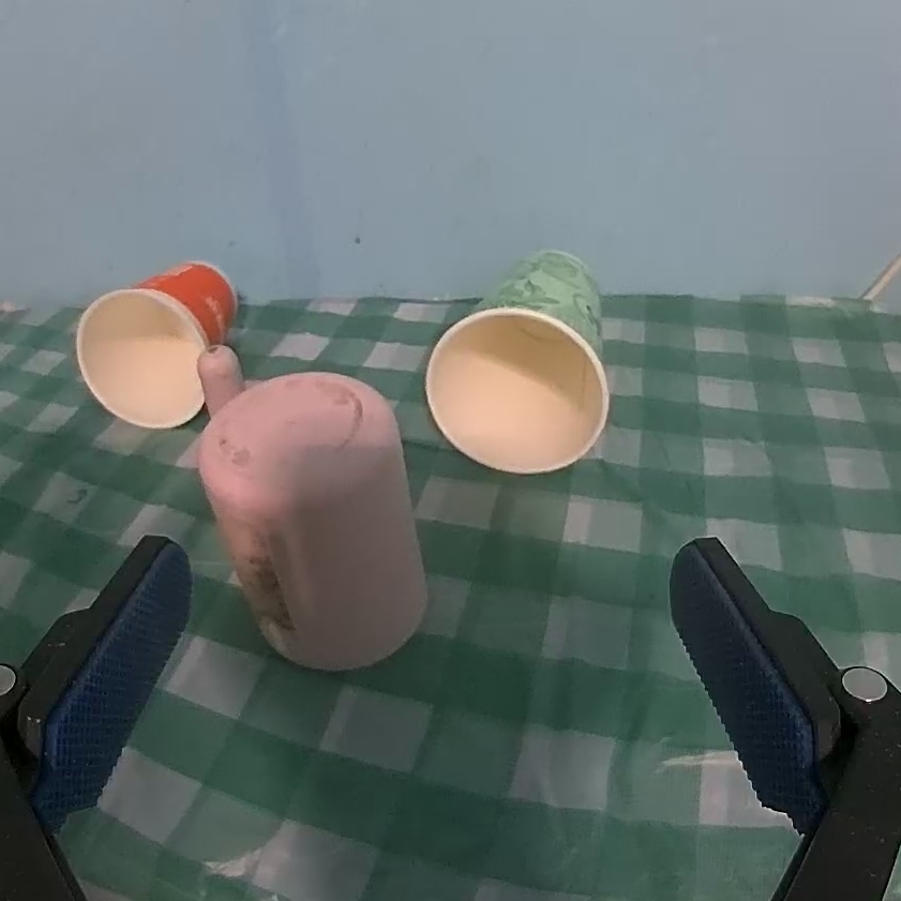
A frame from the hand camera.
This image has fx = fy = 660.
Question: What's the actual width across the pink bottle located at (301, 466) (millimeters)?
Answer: 63 mm

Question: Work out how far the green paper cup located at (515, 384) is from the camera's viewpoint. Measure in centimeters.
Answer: 35.4 cm

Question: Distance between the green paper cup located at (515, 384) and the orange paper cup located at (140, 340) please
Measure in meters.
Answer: 0.227 m

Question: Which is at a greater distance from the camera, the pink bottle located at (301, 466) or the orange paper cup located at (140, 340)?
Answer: the orange paper cup

